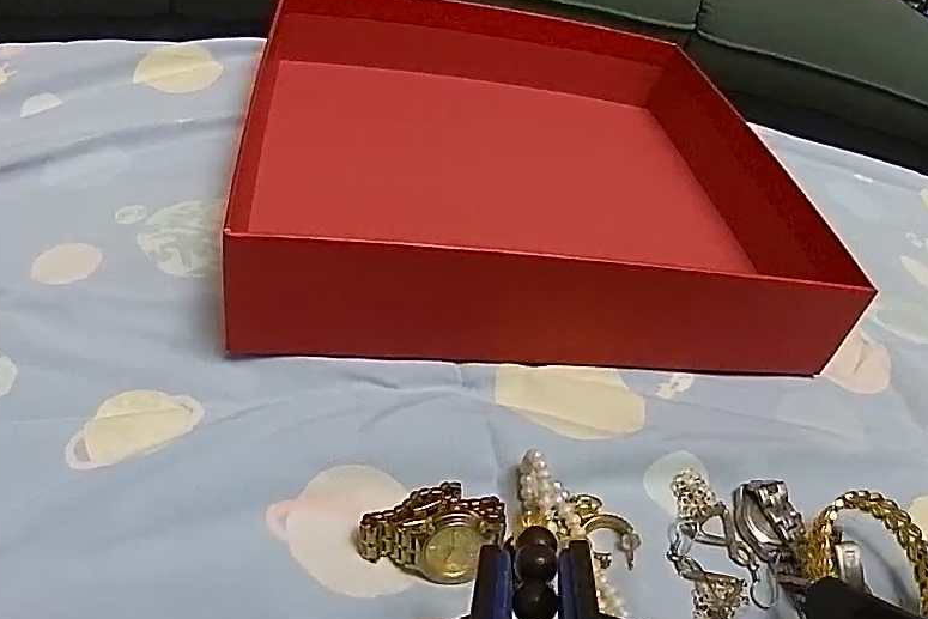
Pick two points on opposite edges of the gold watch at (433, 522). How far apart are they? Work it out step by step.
Actual size ≈ 2.7 cm
Endpoints: (417, 574), (447, 482)
Size in pixels = √((447 − 417)² + (574 − 482)²) = 97 px
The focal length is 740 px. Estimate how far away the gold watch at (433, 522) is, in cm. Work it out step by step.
Depth = focal length × actual size / size in pixels = 740 × 2.7 / 97 = 20.6 cm
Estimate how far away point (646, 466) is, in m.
0.244
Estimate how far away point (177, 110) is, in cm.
31.8
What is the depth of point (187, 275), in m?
0.247
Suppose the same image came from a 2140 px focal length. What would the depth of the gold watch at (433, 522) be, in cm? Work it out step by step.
Depth = focal length × actual size / size in pixels = 2140 × 2.7 / 97 = 59.6 cm
